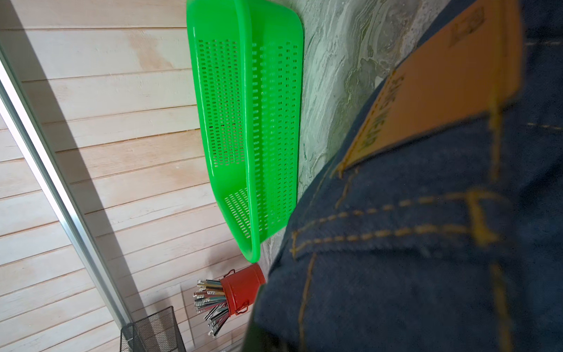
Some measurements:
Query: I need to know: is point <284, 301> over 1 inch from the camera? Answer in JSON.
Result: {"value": true}
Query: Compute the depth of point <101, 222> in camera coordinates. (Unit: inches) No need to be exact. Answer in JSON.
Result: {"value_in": 20}
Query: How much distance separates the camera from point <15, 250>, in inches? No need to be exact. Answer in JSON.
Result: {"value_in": 18}
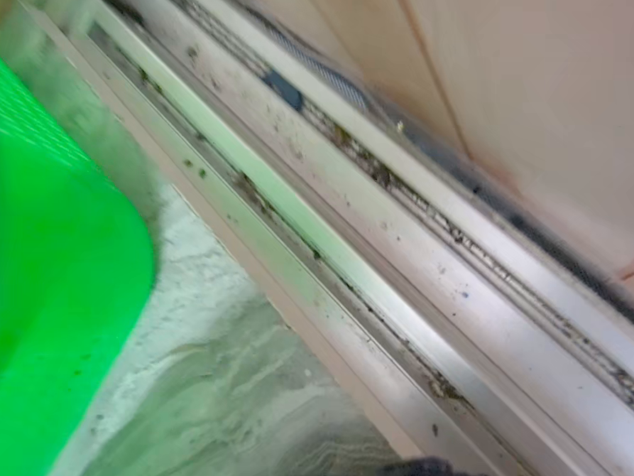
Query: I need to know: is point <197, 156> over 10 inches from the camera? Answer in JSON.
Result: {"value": false}
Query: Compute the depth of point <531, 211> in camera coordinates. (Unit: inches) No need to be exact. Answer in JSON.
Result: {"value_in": 7}
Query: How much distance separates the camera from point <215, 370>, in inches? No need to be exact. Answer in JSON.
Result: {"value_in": 7}
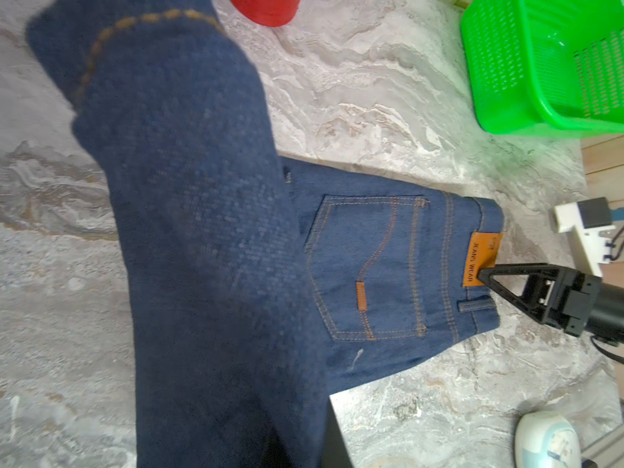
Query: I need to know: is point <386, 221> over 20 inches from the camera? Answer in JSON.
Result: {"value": false}
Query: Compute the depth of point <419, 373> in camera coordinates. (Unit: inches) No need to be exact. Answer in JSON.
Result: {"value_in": 13}
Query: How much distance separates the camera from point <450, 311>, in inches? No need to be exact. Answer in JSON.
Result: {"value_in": 13}
